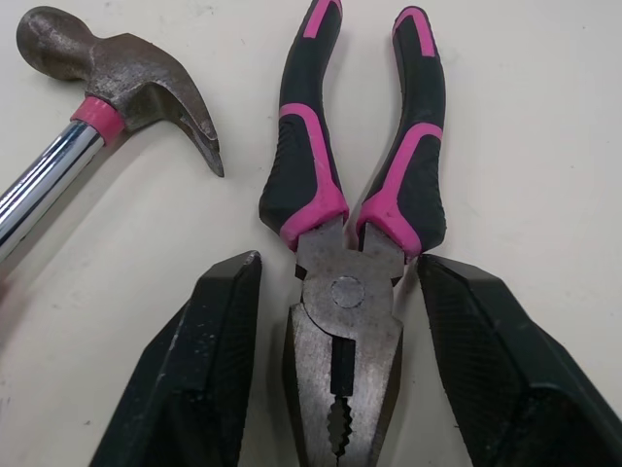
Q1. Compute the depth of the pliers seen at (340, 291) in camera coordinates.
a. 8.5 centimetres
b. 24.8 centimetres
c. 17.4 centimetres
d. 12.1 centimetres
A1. a. 8.5 centimetres

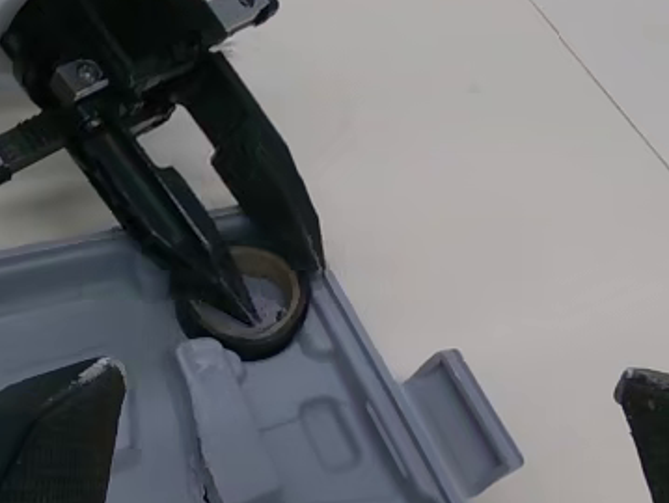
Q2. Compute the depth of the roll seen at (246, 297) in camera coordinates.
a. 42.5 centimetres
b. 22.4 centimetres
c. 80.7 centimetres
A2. b. 22.4 centimetres

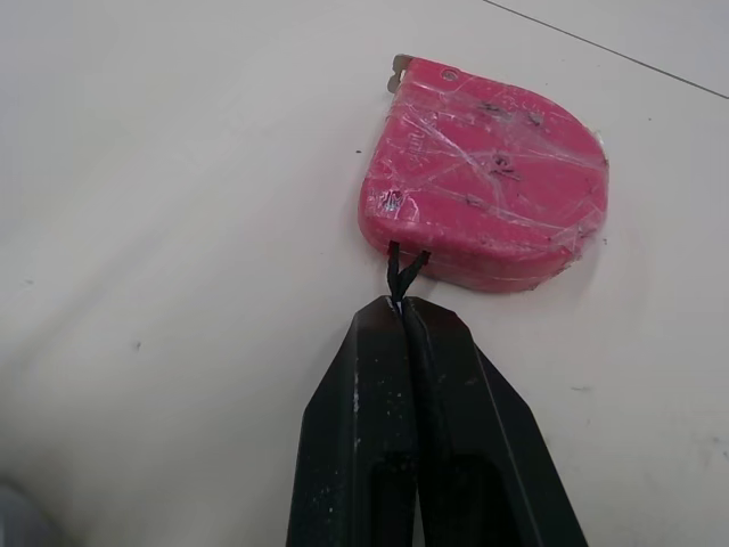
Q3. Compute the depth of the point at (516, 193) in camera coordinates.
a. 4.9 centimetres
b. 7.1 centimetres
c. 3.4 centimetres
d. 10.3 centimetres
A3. d. 10.3 centimetres

